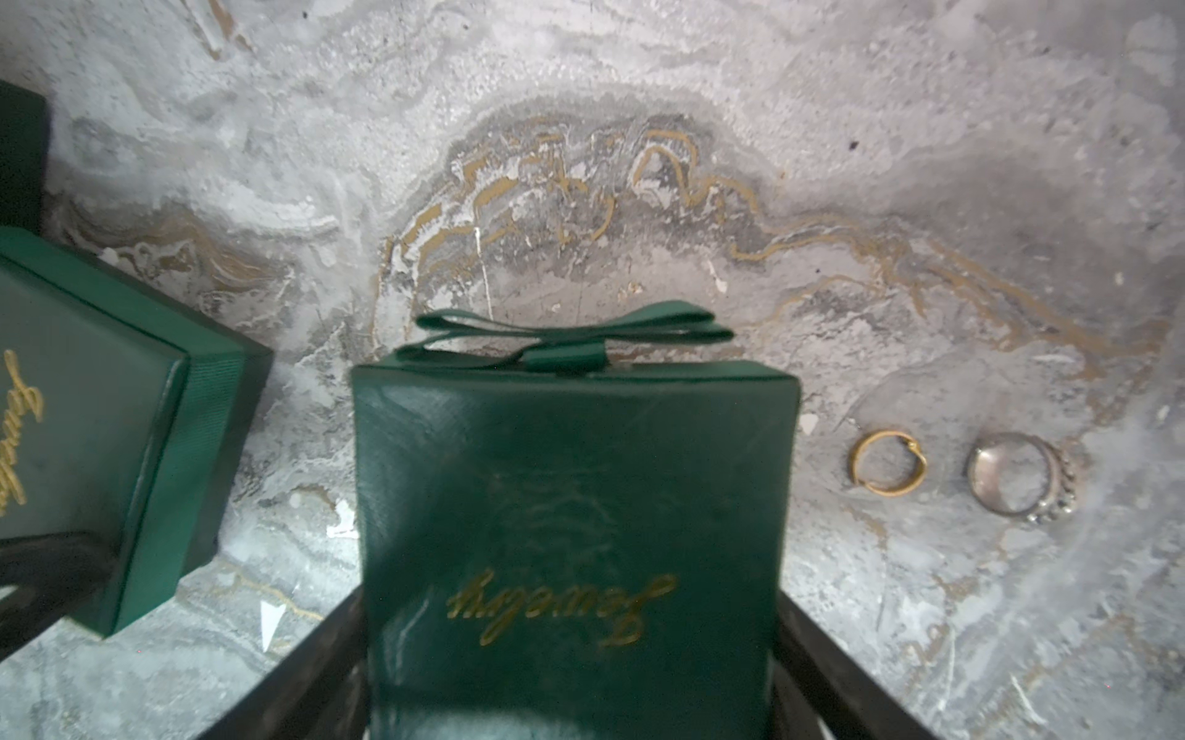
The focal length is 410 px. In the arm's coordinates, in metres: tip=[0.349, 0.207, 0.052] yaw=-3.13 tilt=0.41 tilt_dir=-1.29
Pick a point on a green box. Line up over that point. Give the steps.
Green box: at (133, 383)
Spot straight below the gripper: (571, 601)
Offset right in the picture ~ -0.116 m
Offset up in the picture ~ 0.044 m
Picture right, in the arm's axes = (cos(yaw), sin(yaw)) = (cos(-3.13), sin(-3.13)) = (-1.000, -0.012)
Picture up, in the arm's axes = (-sin(yaw), cos(yaw)) = (0.012, -1.000)
Move = offset right * picture right + offset up * picture up = -0.116 * (-1.000, -0.012) + 0.044 * (0.012, -1.000) = (0.117, -0.043) m
Goal = tip + move = (0.349, 0.207) + (0.117, -0.043) = (0.466, 0.164) m
Distance to move = sqrt(0.117**2 + (-0.043)**2) = 0.125 m
Lined up to begin with (within 0.02 m)? 0.125 >= 0.02, so no
